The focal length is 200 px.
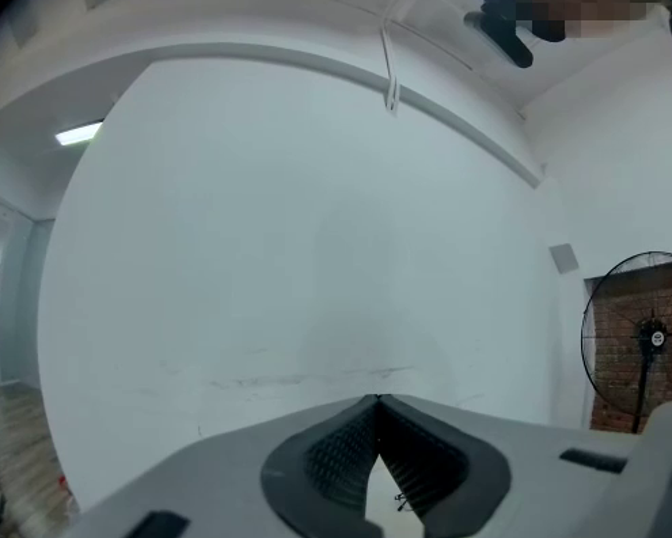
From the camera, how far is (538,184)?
1.008m

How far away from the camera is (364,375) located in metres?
0.456

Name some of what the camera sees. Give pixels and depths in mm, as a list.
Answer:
- white wall (292, 223): 512 mm

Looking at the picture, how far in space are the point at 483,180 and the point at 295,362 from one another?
1.094 meters

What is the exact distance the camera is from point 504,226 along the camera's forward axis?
772 millimetres

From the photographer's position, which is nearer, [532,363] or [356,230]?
[356,230]

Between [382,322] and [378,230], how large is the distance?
257 millimetres

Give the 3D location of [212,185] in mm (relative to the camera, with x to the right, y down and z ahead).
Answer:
(-314, -214, 484)

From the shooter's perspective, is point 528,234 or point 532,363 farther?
point 528,234

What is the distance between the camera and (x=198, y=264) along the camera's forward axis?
0.436 metres

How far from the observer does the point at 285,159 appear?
552 mm

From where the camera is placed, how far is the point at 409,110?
771 mm

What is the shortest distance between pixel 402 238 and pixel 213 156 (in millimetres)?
573

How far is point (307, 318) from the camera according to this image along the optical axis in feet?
1.520

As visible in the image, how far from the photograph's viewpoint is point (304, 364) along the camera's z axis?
434 millimetres

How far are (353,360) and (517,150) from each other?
5.394 ft

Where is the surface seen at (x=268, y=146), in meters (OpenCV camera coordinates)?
(-0.198, -0.348, 0.548)

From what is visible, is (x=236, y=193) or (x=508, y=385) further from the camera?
(x=508, y=385)
